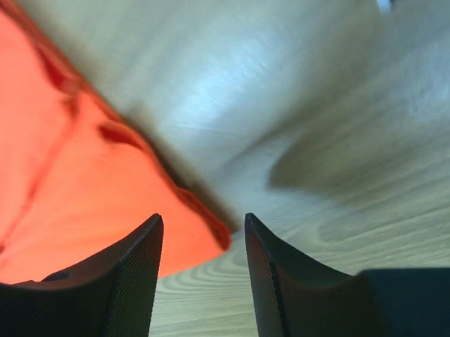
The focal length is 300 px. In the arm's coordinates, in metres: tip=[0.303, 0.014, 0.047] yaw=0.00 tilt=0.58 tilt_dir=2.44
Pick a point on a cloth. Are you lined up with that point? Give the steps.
Cloth: at (66, 179)
Spot straight below the gripper: (228, 190)
Gap right in the picture ≈ -0.137 m
Gap up in the picture ≈ -0.021 m, after correcting for the viewing angle (in raw pixels, the point is above the landing spot)
Picture right, in the arm's axes = (cos(yaw), sin(yaw)) = (cos(0.00), sin(0.00)) = (1.000, 0.000)
Picture up, in the arm's axes = (-sin(yaw), cos(yaw)) = (0.000, 1.000)
Move = gap right × picture right + gap up × picture up = -0.137 × (1.000, 0.000) + (-0.021) × (0.000, 1.000) = (-0.137, -0.021) m
Target = tip + move = (0.303, 0.014) + (-0.137, -0.021) = (0.166, -0.007) m
Length of the move = √((-0.137)² + (-0.021)²) = 0.139 m
Lined up (within 0.02 m)? 0.139 ≥ 0.02, so no
